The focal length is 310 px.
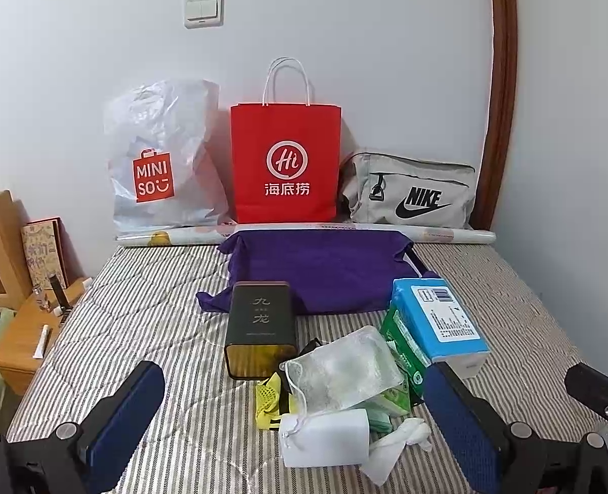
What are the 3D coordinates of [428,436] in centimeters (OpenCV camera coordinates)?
(13.9, 20.3, 27.5)

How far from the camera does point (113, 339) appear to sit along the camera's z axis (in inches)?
14.84

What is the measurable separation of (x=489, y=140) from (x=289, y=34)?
24.67 inches

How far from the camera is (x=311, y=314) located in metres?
0.450

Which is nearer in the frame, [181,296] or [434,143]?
[181,296]

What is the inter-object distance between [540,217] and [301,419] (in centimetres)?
77.5

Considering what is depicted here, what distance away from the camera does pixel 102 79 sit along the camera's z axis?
567mm

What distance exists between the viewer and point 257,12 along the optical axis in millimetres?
563

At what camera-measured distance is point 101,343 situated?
36.3 centimetres

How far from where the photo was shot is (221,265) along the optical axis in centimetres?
56.1

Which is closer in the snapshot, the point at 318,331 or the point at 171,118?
the point at 318,331

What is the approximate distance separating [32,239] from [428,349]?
1026mm

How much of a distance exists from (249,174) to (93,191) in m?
0.454

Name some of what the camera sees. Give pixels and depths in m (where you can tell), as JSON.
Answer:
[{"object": "dark tin", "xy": [262, 329], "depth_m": 0.334}, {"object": "white mesh pouch", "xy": [343, 372]}, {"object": "yellow mesh scrap", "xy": [267, 400]}, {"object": "red paper bag", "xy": [285, 162], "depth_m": 0.635}, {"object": "white sponge block", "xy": [325, 438], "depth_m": 0.234}, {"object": "white Miniso bag", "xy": [158, 162], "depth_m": 0.540}]

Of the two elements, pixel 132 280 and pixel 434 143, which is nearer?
pixel 132 280

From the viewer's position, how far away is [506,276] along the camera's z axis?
1.911ft

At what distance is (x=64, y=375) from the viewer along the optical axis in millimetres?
300

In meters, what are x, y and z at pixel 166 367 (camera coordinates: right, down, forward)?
(-0.174, 0.150, 0.345)
